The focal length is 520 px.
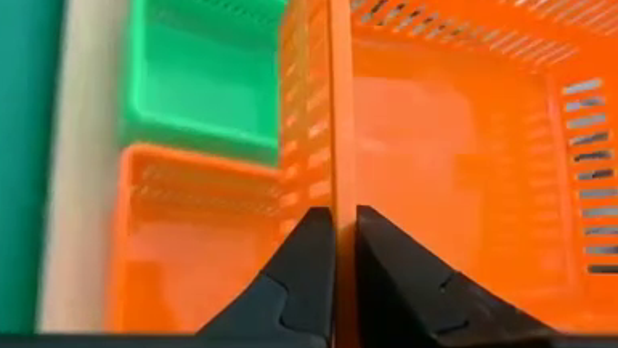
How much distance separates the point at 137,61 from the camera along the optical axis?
0.257 m

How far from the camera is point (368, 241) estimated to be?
88 mm

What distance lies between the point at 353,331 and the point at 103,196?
0.227m

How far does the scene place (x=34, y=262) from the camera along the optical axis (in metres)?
0.296

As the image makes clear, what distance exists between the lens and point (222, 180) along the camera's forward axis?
0.283 metres

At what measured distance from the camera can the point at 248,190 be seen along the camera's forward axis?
29.8 centimetres

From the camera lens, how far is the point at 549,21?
0.589 feet

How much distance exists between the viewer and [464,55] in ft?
0.642

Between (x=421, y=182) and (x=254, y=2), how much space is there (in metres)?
0.201

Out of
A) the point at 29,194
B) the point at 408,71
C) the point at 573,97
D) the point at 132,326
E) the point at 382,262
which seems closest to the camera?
the point at 382,262

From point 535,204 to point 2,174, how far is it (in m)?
0.283

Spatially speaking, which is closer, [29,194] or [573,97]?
[573,97]

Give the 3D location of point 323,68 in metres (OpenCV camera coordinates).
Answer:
(0.003, -0.023, 0.111)

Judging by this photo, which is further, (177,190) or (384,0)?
(177,190)

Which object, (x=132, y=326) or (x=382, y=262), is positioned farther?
(x=132, y=326)

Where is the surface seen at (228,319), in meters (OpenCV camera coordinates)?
(-0.009, 0.017, 0.062)

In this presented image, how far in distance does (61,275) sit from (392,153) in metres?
0.181

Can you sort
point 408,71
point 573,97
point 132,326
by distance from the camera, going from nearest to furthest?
point 408,71
point 573,97
point 132,326

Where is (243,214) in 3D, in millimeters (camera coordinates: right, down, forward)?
(-42, 25, 330)

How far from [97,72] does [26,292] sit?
13.2 centimetres

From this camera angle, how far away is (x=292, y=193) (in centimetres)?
13.6

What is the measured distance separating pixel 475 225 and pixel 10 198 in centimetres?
25.6

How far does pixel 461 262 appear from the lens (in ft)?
0.625
